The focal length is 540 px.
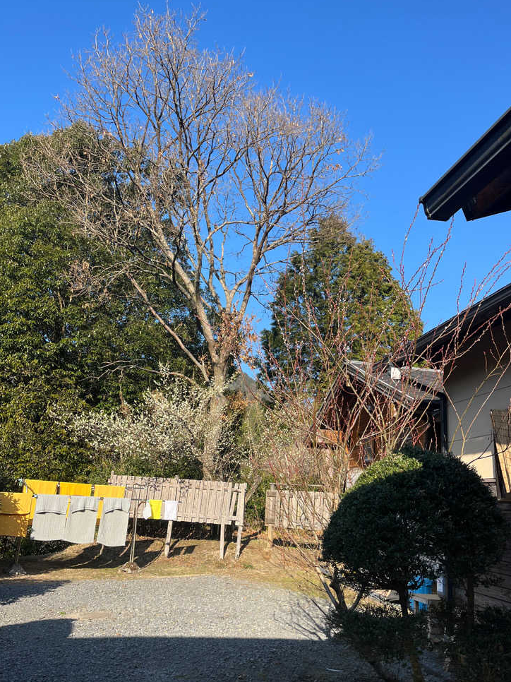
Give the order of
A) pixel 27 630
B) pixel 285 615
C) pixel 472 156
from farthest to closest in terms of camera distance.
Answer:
pixel 285 615 → pixel 27 630 → pixel 472 156

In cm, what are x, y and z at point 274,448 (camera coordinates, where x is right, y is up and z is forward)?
(20, -108, 545)

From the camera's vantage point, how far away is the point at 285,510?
5496 mm

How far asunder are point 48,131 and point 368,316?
51.0 ft

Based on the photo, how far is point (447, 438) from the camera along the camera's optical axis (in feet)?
21.2

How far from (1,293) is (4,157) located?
358 inches

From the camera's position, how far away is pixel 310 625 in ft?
22.0

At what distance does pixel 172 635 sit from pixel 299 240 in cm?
1187

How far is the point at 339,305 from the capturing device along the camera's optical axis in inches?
221

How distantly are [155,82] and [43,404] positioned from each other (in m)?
9.15

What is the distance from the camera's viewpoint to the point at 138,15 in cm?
1446

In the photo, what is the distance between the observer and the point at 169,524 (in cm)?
1111

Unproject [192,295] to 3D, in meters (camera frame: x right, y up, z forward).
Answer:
(-1.85, 1.33, 15.92)

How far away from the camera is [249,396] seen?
1353cm

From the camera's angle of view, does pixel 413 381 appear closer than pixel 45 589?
Yes

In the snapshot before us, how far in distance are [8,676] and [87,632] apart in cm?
166

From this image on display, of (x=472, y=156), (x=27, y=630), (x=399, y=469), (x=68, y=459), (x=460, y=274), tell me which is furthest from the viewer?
(x=68, y=459)

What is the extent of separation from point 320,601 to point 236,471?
8041 millimetres

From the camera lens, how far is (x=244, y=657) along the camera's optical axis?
5313 mm

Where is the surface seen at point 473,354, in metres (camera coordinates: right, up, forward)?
(2.40, -0.14, 5.95)

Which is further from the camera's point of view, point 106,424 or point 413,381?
point 106,424

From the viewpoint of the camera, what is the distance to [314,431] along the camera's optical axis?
4785 millimetres
